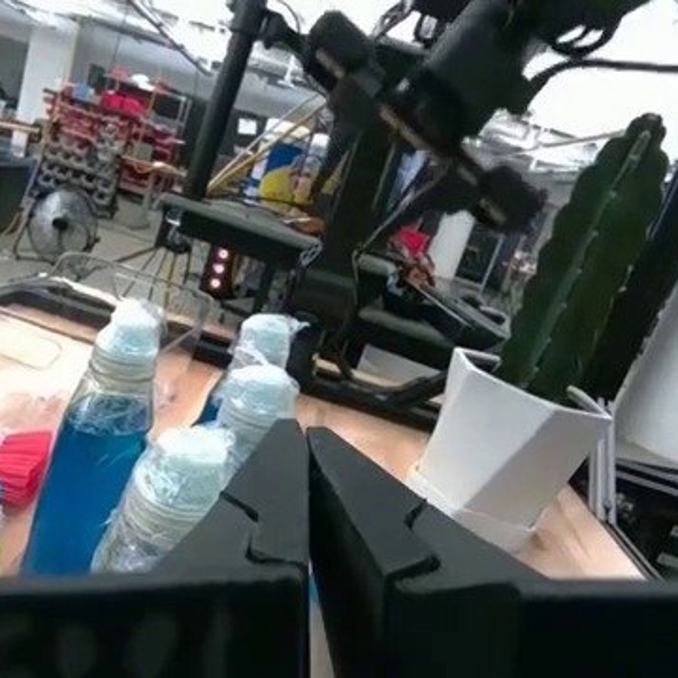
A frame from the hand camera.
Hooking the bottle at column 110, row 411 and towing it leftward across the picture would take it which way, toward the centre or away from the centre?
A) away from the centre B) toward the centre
A
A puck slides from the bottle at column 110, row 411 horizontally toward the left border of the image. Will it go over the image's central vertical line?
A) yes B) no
B
